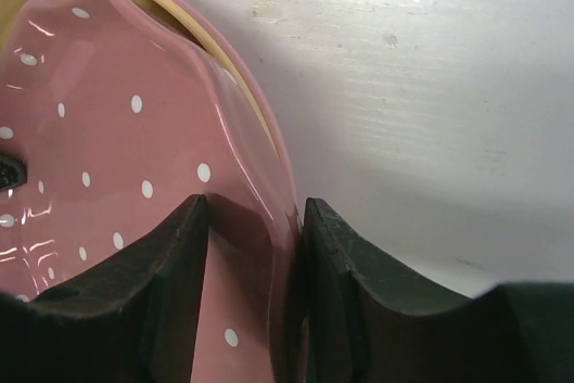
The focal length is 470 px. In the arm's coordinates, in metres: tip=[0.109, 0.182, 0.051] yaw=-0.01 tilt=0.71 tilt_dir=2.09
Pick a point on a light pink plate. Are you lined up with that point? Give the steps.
Light pink plate: at (124, 118)
Going straight down, the gripper lands at: (254, 203)
Offset right in the picture ≈ -0.058 m
Offset up in the picture ≈ 0.020 m
Picture right, in the arm's axes = (cos(yaw), sin(yaw)) = (cos(-0.01), sin(-0.01)) = (1.000, -0.010)
Picture up, in the arm's axes = (-sin(yaw), cos(yaw)) = (0.010, 1.000)
Move = offset right × picture right + offset up × picture up = -0.058 × (1.000, -0.010) + 0.020 × (0.010, 1.000) = (-0.058, 0.021) m
New position = tip + move = (0.109, 0.182) + (-0.058, 0.021) = (0.051, 0.203) m
Distance to move = √((-0.058)² + 0.021²) = 0.062 m
Lined up (within 0.02 m)? 0.062 ≥ 0.02, so no
